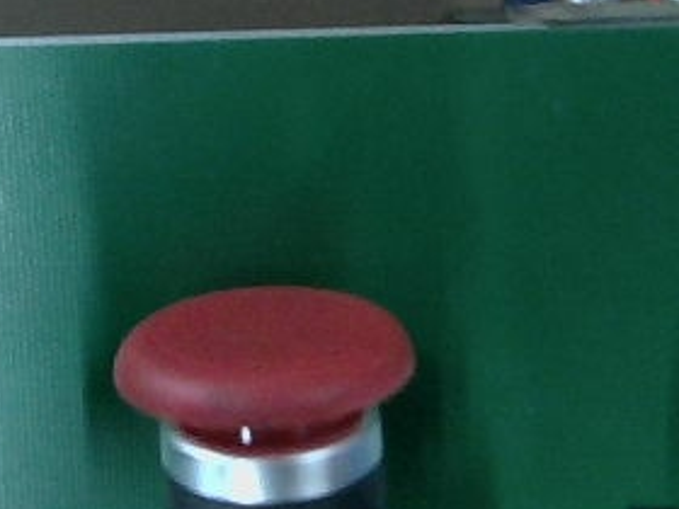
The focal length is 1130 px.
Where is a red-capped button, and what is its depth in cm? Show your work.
Pixel: (272, 367)
Edge pixels: (115, 368), (413, 368)
Size in the image = 413 − 115 = 298 px
Actual size ≈ 4.2 cm
Depth = focal length × actual size ÷ size in the image = 1130 × 4.2 ÷ 298 = 15.9 cm
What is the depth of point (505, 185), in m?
0.165
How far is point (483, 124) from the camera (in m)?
0.164
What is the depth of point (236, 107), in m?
0.166
